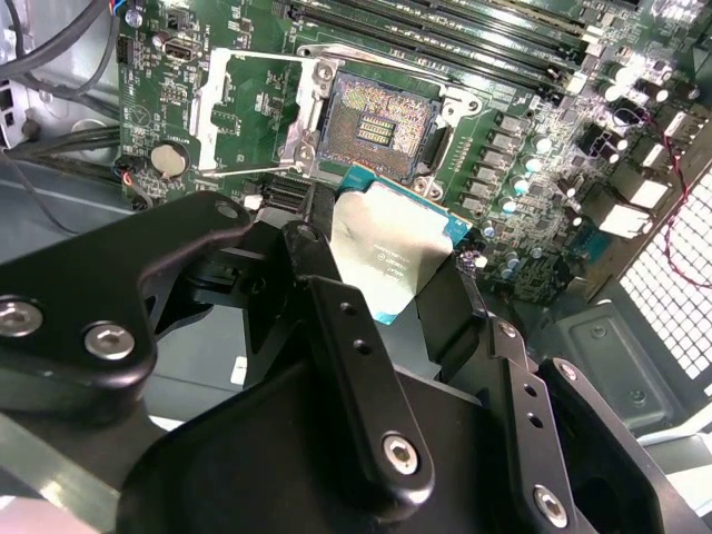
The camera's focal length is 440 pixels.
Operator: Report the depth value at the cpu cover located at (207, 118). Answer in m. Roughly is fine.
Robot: Looking through the camera, the cpu cover located at (207, 118) is about 0.25 m away.
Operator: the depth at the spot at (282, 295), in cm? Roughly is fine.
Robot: The estimated depth of the spot at (282, 295) from the camera is 10 cm.
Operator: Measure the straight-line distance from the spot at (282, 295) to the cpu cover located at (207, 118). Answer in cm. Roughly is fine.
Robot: Measured point to point, the spot at (282, 295) and the cpu cover located at (207, 118) are 19 cm apart.
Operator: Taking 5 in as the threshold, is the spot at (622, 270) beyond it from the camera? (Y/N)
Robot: Y.
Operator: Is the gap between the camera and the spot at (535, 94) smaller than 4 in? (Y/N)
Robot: N.
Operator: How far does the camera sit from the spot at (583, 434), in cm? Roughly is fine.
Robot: Looking through the camera, the spot at (583, 434) is about 10 cm away.
